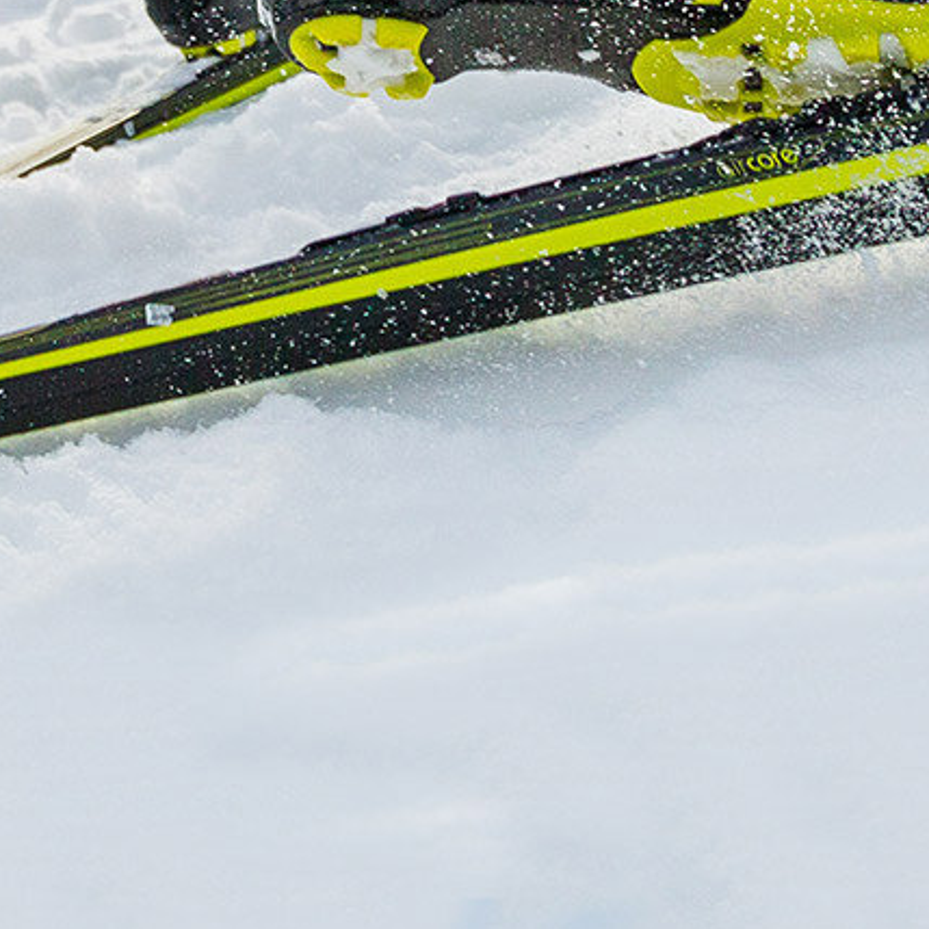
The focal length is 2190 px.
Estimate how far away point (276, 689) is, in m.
0.678
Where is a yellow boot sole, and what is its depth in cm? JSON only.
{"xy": [802, 53], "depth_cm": 84.0}
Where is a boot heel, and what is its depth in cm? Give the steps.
Location: (364, 55)
Endpoints: (291, 37), (429, 70)
Apparent span = sqrt((429 - 291)^2 + (70 - 37)^2) = 142 px
True span: about 5.5 cm
Distance = focal length * true span / apparent span = 2190 * 5.5 / 142 = 84.8 cm
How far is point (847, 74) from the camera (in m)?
0.845
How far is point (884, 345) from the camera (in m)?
0.783
